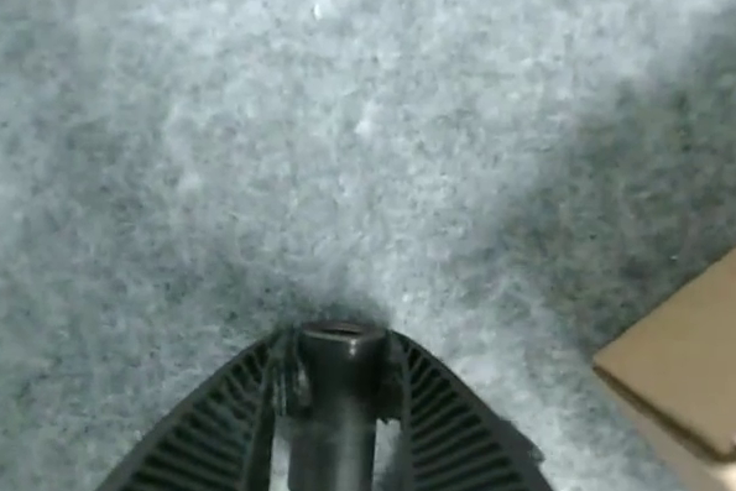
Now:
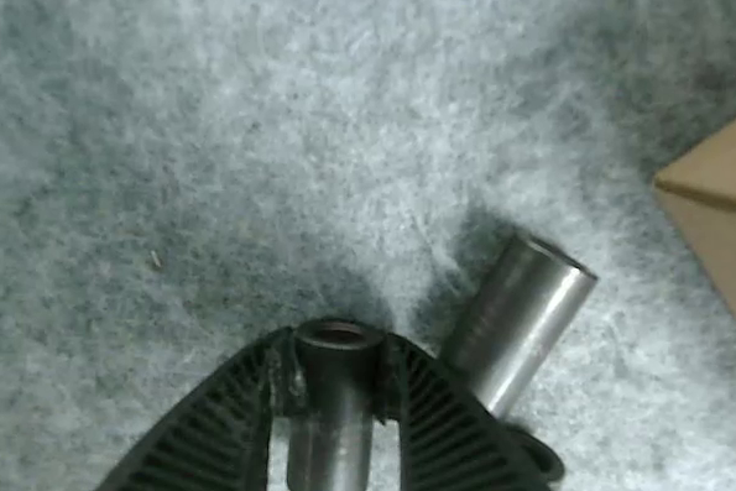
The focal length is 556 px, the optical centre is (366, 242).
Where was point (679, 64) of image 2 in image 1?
[603, 258]
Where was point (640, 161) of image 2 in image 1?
[578, 342]
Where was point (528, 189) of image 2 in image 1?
[479, 371]
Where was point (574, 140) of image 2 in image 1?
[516, 326]
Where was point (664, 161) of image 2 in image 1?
[600, 343]
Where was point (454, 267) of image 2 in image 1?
hidden
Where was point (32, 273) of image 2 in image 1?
[22, 454]
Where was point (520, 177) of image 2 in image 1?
[471, 358]
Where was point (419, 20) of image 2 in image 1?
[373, 225]
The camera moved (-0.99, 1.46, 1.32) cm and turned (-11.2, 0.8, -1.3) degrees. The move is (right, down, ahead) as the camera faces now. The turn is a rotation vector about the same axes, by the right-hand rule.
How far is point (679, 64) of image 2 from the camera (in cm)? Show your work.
In image 1: (603, 258)
Lens distortion: small
With the camera's turn undone = (603, 258) rotated by (11.2, -0.8, 1.3) degrees = (598, 154)
Disparity in y = 154 - 64 = 90 px
Pixels from centre = 154 - 242 = -88 px
Depth = (focal length * move down - pixels from centre * move ahead) / disparity = (556 * 1.46 - (-88) * 1.32) / 90 = (811.76 - (-116.16)) / 90 = 927.92 / 90 = 10.3 cm
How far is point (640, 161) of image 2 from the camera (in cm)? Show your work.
In image 1: (578, 342)
Lens distortion: small
With the camera's turn undone = (578, 342) rotated by (11.2, -0.8, 1.3) degrees = (565, 237)
Disparity in y = 237 - 161 = 76 px
Pixels from centre = 237 - 242 = -5 px
Depth = (focal length * move down - pixels from centre * move ahead) / disparity = (556 * 1.46 - (-5) * 1.32) / 76 = (811.76 - (-6.6)) / 76 = 818.36 / 76 = 10.8 cm
